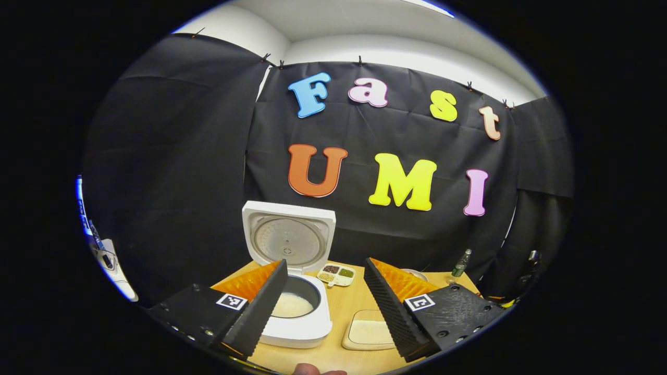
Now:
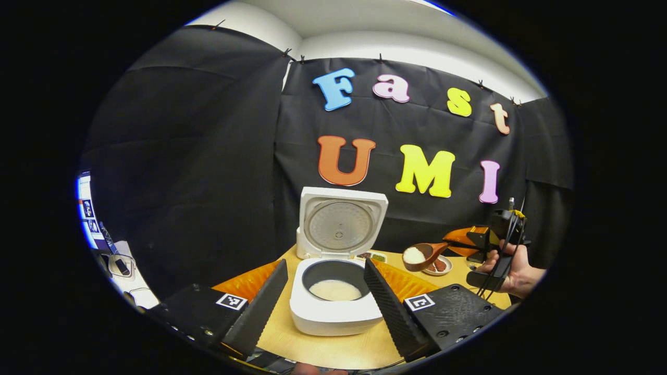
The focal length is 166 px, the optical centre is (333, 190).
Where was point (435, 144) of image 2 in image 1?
[414, 152]
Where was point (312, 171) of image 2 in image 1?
[282, 180]
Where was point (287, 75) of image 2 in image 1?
[265, 81]
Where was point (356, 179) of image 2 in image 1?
[326, 190]
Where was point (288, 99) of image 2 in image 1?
[263, 106]
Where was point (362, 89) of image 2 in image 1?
[338, 94]
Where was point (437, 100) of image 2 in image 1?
[419, 104]
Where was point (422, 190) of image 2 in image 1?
[398, 203]
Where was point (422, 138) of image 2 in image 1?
[400, 145]
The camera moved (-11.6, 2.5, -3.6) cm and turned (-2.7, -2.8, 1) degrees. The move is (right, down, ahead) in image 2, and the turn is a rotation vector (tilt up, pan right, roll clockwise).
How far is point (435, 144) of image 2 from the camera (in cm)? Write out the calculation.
In image 1: (414, 152)
Lens distortion: too large to triangulate
Estimated depth ≈ 74.9 cm
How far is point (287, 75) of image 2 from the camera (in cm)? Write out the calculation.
In image 1: (265, 81)
Lens distortion: too large to triangulate
Estimated depth ≈ 79.0 cm
